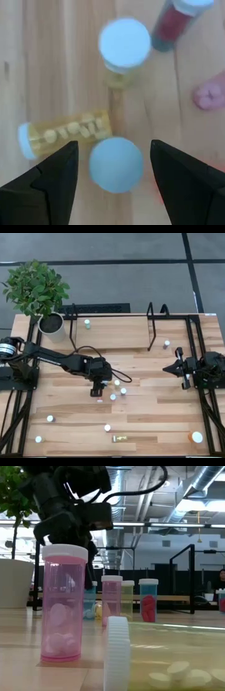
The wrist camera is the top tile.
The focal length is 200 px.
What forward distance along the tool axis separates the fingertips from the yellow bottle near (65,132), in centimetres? Roughly 4.8 cm ahead of the tips.
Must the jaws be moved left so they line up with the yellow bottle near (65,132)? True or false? True.
